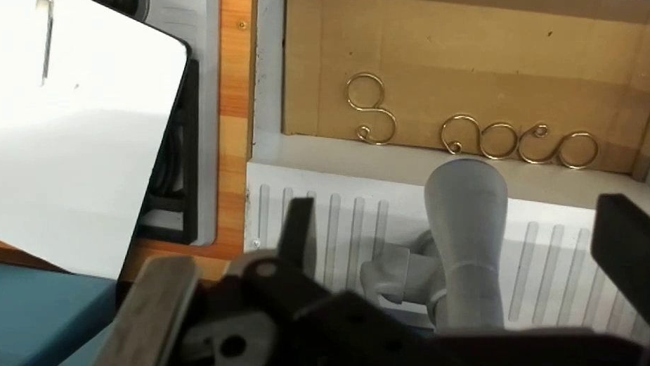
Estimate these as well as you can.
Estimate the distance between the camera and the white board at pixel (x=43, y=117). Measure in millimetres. It's roughly 373 mm from the lens.
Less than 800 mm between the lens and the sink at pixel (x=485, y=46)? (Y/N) Y
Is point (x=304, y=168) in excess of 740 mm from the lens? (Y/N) N
